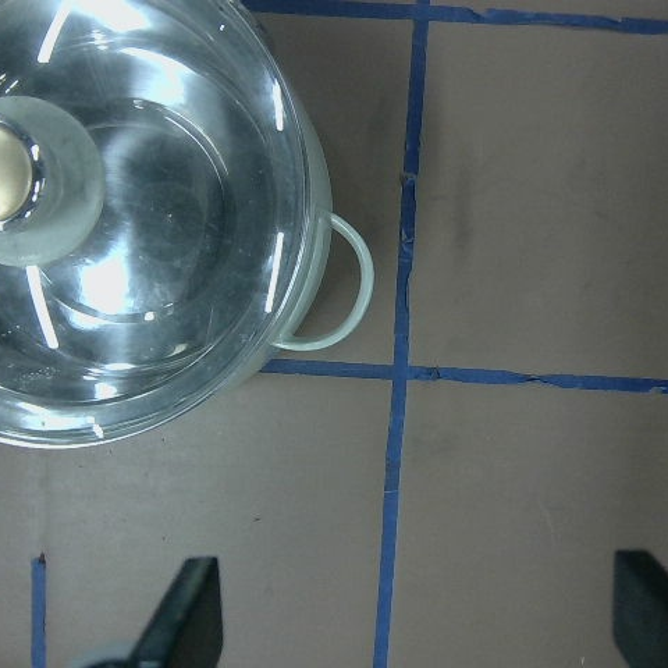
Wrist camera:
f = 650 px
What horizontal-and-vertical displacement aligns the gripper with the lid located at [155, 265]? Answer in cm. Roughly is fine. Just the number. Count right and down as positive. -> -14, -7
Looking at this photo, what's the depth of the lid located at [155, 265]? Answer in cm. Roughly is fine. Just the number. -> 39
